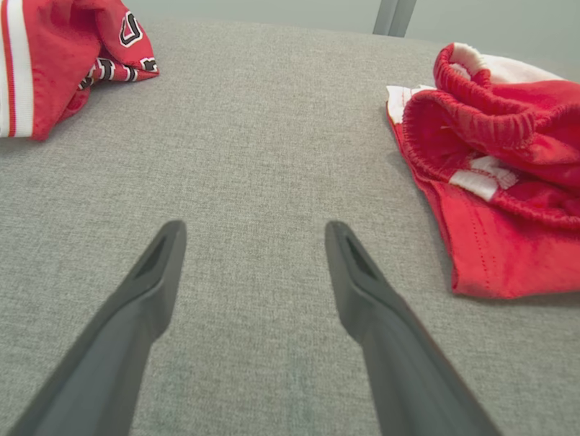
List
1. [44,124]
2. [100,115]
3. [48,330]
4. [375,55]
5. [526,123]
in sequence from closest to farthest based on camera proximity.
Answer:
1. [48,330]
2. [526,123]
3. [44,124]
4. [100,115]
5. [375,55]

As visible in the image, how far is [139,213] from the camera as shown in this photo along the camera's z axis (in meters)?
0.177

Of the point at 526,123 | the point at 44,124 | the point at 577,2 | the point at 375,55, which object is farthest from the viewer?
the point at 577,2

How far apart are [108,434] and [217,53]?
31.8 centimetres

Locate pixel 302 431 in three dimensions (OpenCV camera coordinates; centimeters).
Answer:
(0.5, 8.0, 13.4)

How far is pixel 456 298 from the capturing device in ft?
0.570

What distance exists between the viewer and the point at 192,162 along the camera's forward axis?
8.09 inches

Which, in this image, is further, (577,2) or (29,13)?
(577,2)

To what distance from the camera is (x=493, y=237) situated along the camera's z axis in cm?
18.1

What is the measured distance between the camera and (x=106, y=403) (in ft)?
0.190

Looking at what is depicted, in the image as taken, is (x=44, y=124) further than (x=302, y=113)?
No

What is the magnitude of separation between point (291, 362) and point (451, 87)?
157mm

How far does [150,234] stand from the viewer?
0.559ft

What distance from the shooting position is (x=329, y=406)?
0.458 feet

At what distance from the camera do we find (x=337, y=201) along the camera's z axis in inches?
7.89

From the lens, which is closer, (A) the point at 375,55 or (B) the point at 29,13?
(B) the point at 29,13

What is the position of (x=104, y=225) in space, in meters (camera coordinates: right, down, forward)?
(-0.095, 0.004, 0.170)

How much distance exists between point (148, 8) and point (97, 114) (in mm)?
576

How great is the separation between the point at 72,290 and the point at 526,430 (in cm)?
19.7

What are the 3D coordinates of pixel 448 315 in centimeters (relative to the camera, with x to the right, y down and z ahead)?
(7.1, 4.4, 16.8)

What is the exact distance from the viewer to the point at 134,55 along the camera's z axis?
25.3 centimetres

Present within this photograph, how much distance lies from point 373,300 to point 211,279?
99mm
